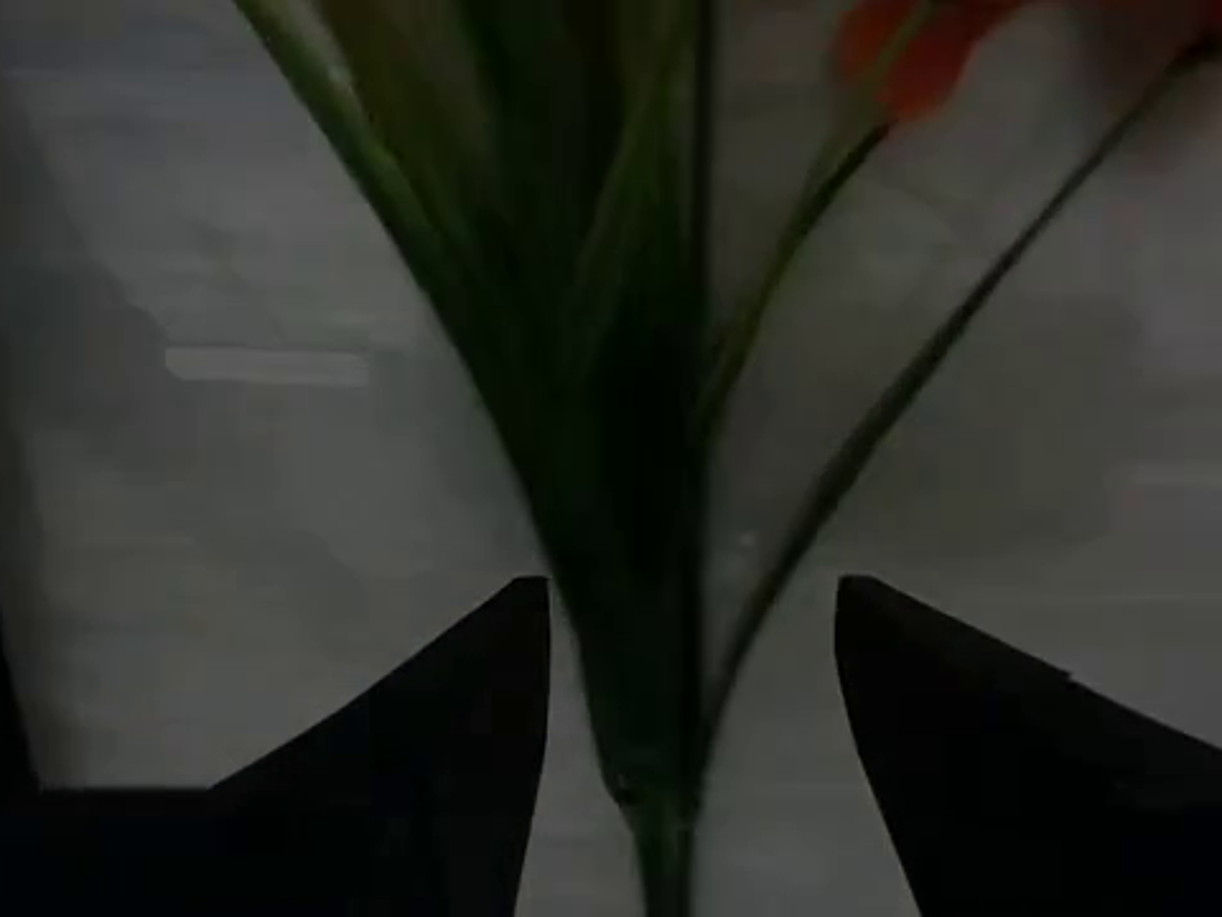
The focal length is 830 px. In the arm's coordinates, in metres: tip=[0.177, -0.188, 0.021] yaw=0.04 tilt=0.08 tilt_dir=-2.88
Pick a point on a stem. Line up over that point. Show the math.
Stem: at (843, 469)
Spot straight below the gripper: (695, 525)
Error right in the picture ≈ 0.023 m
Error up in the picture ≈ 0.009 m
Picture right, in the arm's axes = (cos(yaw), sin(yaw)) = (cos(0.04), sin(0.04)) = (0.999, 0.040)
Picture up, in the arm's axes = (-sin(yaw), cos(yaw)) = (-0.040, 0.999)
Move = error right * picture right + error up * picture up = 0.023 * (0.999, 0.040) + 0.009 * (-0.040, 0.999) = (0.023, 0.010) m
New position = tip + move = (0.177, -0.188) + (0.023, 0.010) = (0.200, -0.178) m
Distance to move = sqrt(0.023^2 + 0.010^2) = 0.025 m
Lined up before moving (within 0.02 m)? 0.025 >= 0.02, so no
